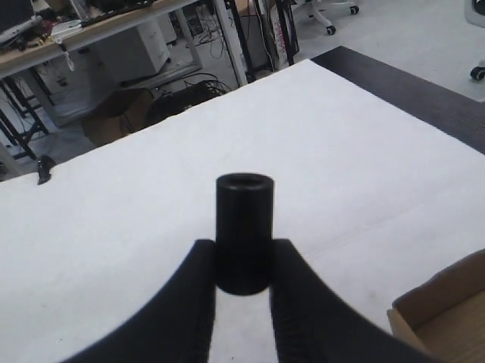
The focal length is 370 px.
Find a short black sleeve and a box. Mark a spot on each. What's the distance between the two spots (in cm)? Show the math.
Short black sleeve: pixel (244, 219), depth: about 10.4 cm
Box: pixel (447, 310), depth: about 28.0 cm
Offset in the image plane: about 17.9 cm
Depth offset = 28.0 - 10.4 = 17.6 cm
Distance = sqrt(offset in the image plane^2 + depth offset^2) = sqrt(17.9^2 + 17.6^2) = 25.1 cm
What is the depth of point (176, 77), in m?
2.90
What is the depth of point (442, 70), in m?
1.88
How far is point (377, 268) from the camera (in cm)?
32.3
